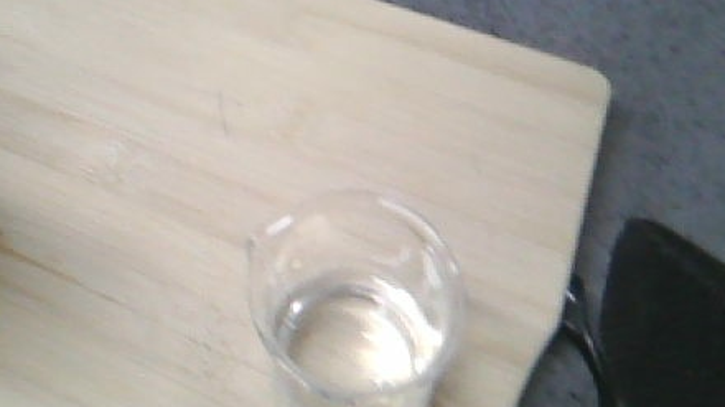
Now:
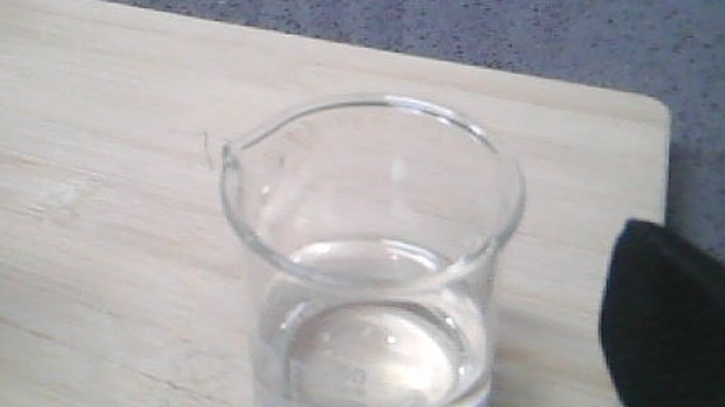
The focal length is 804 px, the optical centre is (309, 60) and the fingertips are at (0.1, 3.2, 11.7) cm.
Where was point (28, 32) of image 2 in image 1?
out of view
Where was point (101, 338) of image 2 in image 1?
[152, 302]
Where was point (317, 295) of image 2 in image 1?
[312, 288]
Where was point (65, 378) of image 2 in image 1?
[128, 336]
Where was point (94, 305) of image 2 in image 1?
[144, 271]
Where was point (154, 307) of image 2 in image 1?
[189, 275]
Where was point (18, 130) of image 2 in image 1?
[60, 82]
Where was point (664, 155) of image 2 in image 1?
[598, 139]
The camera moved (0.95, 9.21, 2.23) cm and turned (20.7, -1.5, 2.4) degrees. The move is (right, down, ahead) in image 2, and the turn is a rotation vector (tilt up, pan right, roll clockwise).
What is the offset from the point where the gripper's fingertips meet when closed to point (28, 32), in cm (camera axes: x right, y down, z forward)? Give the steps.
Match in image 1: out of view, so can't triangulate
Depth ≈ 30.5 cm
Right of the camera = (x − centre x) × depth ÷ focal length = (28 − 309) × 30.5 ÷ 804 = -10.7 cm
Down from the camera = (y − centre y) × depth ÷ focal length = (32 − 60) × 30.5 ÷ 804 = -1.1 cm
From the fingertips = (right, down, depth) − fingertips = (-10.7, -1.1, 30.5) − (0.1, 3.2, 11.7) = (-10.8, -4.3, 18.8) cm
If I closed now, would that point be between the fingertips? no
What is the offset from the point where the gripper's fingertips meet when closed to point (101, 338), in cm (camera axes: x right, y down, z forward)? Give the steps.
Match in image 1: (152, 302)
Lens distortion: small
With the camera's turn undone = (152, 302) rotated by (-20.7, 1.5, -2.4) degrees = (163, 681)
Parallax in y = 681 − 338 = 343 px
Pixels from centre = 681 − 60 = 621 px
Depth = (focal length × move down − pixels from centre × move ahead) ÷ parallax = (804 × 9.21 − 621 × 2.23) ÷ 343 = (7404.84 − 1384.83) ÷ 343 = 6020.01 ÷ 343 = 17.6 cm
Right of the camera = (x − centre x) × depth ÷ focal length = (101 − 309) × 17.6 ÷ 804 = -4.6 cm
Down from the camera = (y − centre y) × depth ÷ focal length = (338 − 60) × 17.6 ÷ 804 = 6.1 cm
From the fingertips = (right, down, depth) − fingertips = (-4.6, 6.1, 17.6) − (0.1, 3.2, 11.7) = (-4.7, 2.9, 5.9) cm
If I closed now, would that point be between the fingertips? no
